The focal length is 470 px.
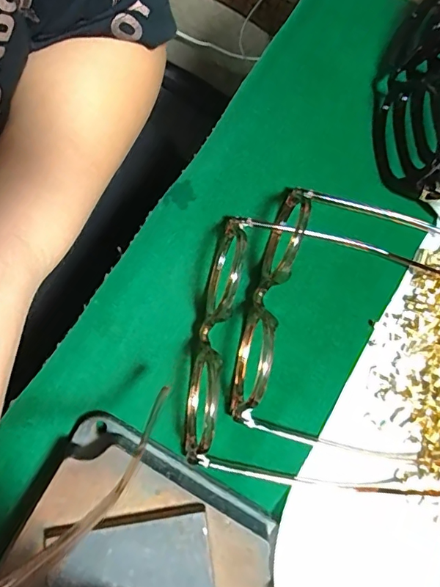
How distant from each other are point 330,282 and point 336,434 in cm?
8.9

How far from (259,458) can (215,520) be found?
0.05 meters

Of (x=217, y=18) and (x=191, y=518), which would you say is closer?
(x=191, y=518)

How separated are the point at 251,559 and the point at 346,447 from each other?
0.262ft

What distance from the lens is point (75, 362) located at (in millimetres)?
283

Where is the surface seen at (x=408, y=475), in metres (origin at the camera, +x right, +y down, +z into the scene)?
(0.107, 0.102, 0.288)

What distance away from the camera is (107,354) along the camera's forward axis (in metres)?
0.28

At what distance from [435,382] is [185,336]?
14.9cm

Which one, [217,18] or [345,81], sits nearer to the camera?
[345,81]

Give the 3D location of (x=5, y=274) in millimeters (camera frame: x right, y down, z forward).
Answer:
(-75, -7, 160)

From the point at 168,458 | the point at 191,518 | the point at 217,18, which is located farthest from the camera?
the point at 217,18

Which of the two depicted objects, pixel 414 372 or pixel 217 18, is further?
pixel 217 18

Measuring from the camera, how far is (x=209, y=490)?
27.5cm

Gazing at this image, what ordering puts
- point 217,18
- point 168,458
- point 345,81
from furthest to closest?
point 217,18 → point 345,81 → point 168,458

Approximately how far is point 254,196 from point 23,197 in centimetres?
16.0

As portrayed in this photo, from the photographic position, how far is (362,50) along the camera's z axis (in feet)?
1.00

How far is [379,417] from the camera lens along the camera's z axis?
29.0cm

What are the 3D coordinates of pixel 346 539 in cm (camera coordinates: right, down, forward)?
(7.2, 13.8, 29.0)

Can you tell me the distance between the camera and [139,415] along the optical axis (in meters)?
0.28

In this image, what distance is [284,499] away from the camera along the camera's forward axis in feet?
0.93

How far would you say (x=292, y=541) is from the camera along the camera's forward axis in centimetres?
28.6

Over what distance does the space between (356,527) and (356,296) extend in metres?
0.13

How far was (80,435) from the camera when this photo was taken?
0.27m
